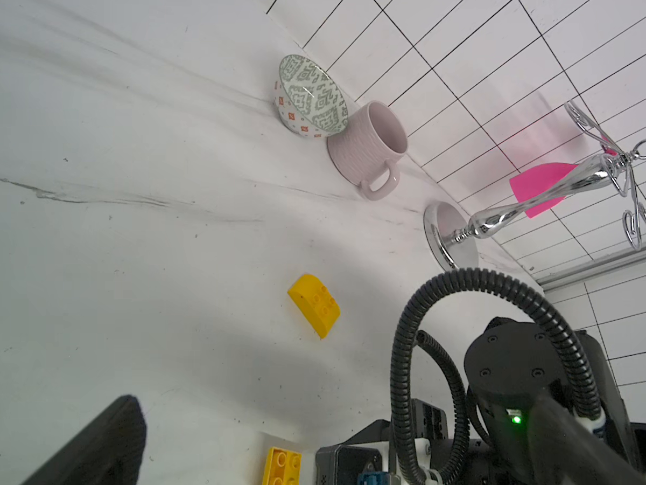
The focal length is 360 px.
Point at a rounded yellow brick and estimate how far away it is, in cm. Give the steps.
Pixel: (314, 305)
Edges: (298, 279), (333, 326)
Size in the image = sqrt((333 - 298)^2 + (326 - 279)^2) = 59 px
True size: about 6.2 cm
Depth = focal length * true size / size in the image = 360 * 6.2 / 59 = 37.8 cm
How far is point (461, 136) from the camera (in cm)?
72.1
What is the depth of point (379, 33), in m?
0.613
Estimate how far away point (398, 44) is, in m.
0.622
